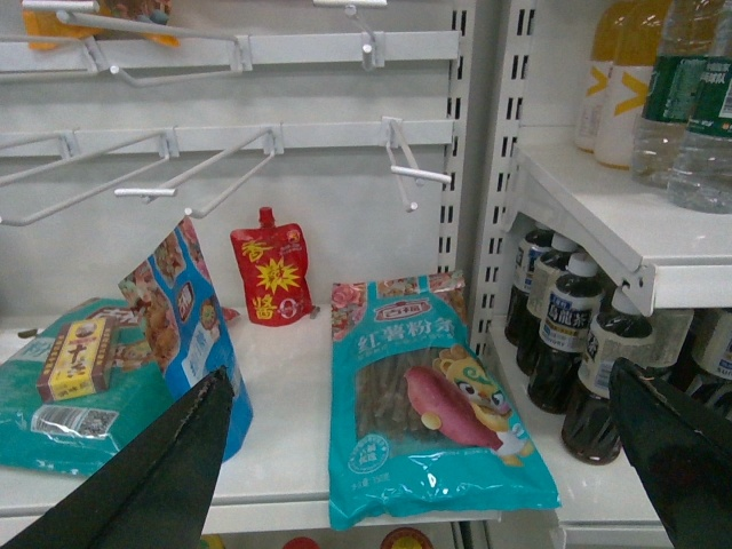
(1) Hey, which is nearer the camera, the spot at pixel (305,303) or the spot at pixel (707,402)?
Solution: spot at pixel (707,402)
(2) What's the depth to the spot at pixel (437,379) in millimetres? Just the number.
Solution: 496
(3) Say the depth of the spot at pixel (525,173). Answer in millimetres. Just the number.
Solution: 569
(4) Need depth of the spot at pixel (501,134) from the camera. Answer in millimetres. Just the number.
Solution: 614
